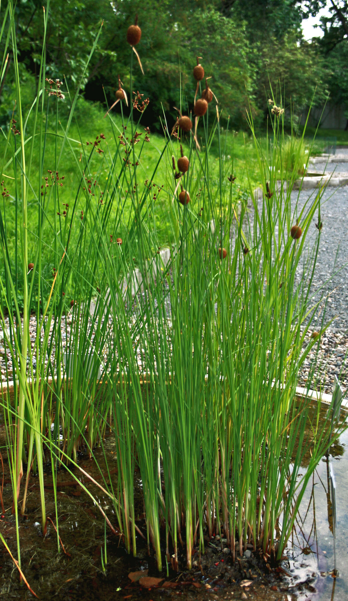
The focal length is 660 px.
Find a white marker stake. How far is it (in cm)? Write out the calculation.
Location: (336, 404)
Edge pixels: (329, 441), (336, 376)
Size in the image = sqrt((336 - 329)^2 + (441 - 376)^2) = 65 px
Real size: about 10.8 cm
Distance = focal length * real size / size in the image = 660 * 10.8 / 65 = 109.7 cm
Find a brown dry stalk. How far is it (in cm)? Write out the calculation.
Location: (59, 538)
Edge pixels: (48, 517), (68, 556)
Size in the image = sqrt((68 - 48)^2 + (556 - 517)^2) = 44 px
Real size: about 6.3 cm
Distance = focal length * real size / size in the image = 660 * 6.3 / 44 = 94.5 cm
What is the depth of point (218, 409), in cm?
94.7
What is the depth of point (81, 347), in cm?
110.1
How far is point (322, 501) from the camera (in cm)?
107.3
